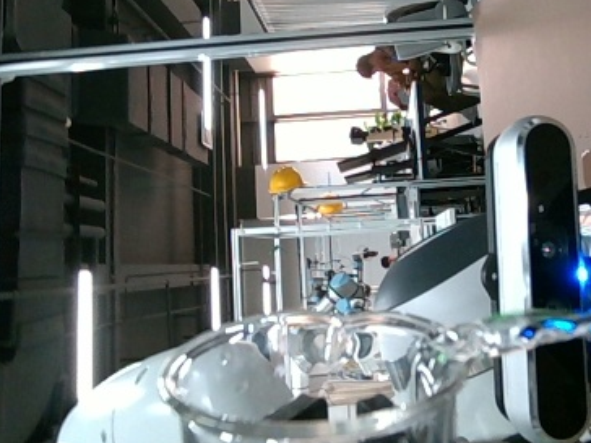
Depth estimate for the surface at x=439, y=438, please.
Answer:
Close to 11.1cm.
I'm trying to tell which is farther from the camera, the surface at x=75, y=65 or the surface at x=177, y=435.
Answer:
The farther one is the surface at x=75, y=65.
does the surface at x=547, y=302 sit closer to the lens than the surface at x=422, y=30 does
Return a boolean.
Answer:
True
